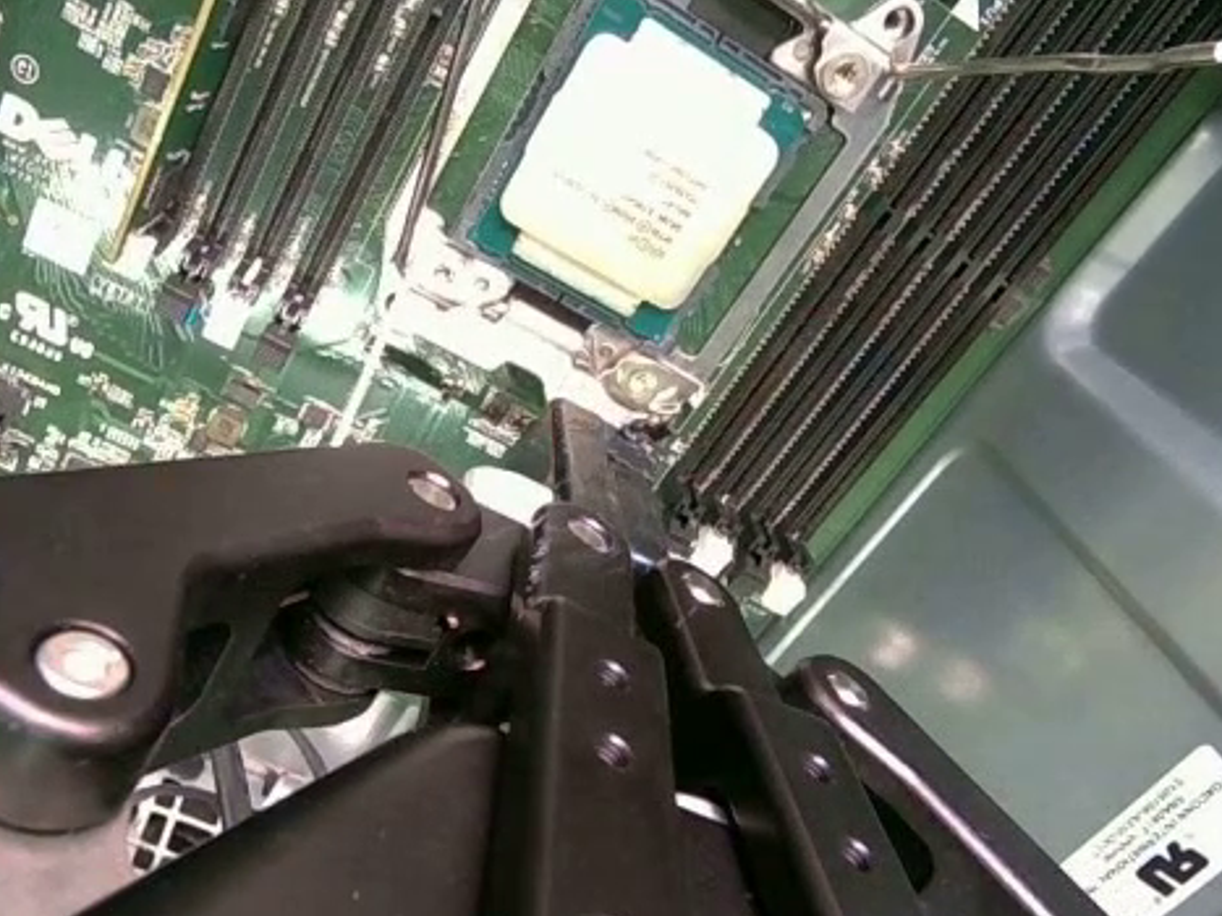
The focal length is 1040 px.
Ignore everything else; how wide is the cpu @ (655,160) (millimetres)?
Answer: Best guess: 44 millimetres.
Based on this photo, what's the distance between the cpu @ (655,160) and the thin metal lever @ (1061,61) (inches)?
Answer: I'd say 2.7 inches.
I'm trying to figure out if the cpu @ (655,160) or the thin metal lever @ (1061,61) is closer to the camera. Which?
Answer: The thin metal lever is nearer the lens.
